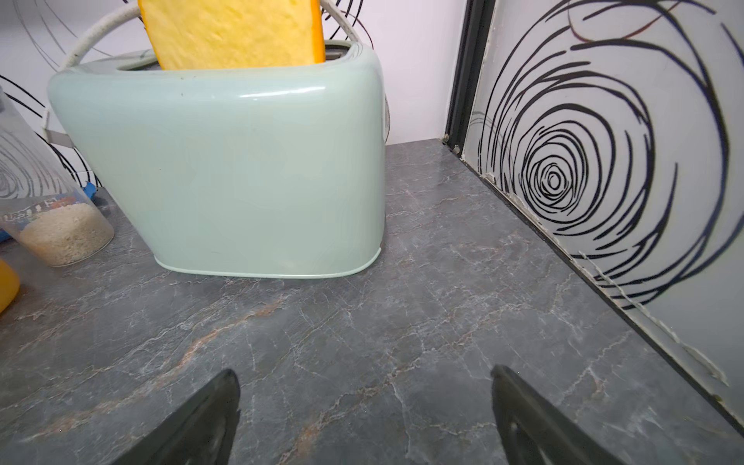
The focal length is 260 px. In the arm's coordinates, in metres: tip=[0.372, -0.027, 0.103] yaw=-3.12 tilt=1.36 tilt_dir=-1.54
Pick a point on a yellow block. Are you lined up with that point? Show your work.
Yellow block: pixel (205, 34)
Spot straight below the gripper: (372, 455)
Error right in the image ≈ -0.095 m
Error up in the image ≈ 0.152 m
Image right, in the arm's axes = (cos(yaw), sin(yaw)) = (cos(-3.12), sin(-3.12)) = (-1.000, -0.022)
Image up, in the arm's axes = (-sin(yaw), cos(yaw)) = (0.022, -1.000)
Move = error right × image right + error up × image up = -0.095 × (-1.000, -0.022) + 0.152 × (0.022, -1.000) = (0.098, -0.150) m
Target = tip + move = (0.372, -0.027) + (0.098, -0.150) = (0.470, -0.177) m
Length of the move = √(0.098² + (-0.150)²) = 0.179 m
Lined up (within 0.02 m)? 0.179 ≥ 0.02, so no
